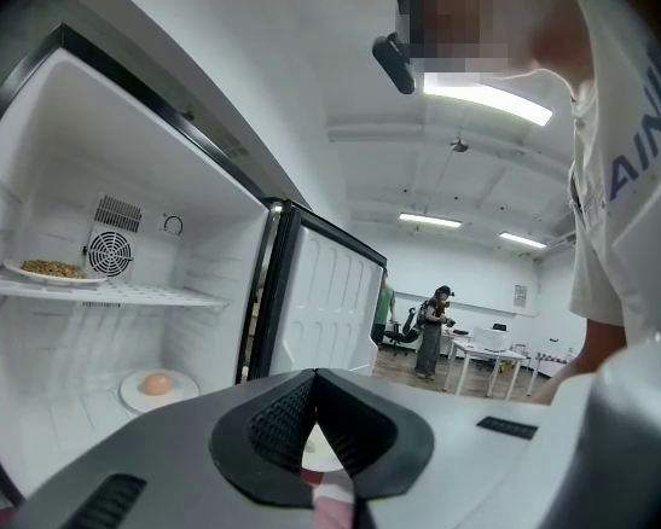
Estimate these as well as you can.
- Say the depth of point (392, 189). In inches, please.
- Around 141.4 inches.
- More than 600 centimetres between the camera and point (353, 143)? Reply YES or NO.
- NO.
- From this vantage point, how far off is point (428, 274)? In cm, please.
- Around 432.7 centimetres.
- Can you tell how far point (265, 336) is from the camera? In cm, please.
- Around 30.2 centimetres.
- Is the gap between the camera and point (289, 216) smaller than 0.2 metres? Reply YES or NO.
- NO.
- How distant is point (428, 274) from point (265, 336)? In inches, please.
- Around 188.0 inches.
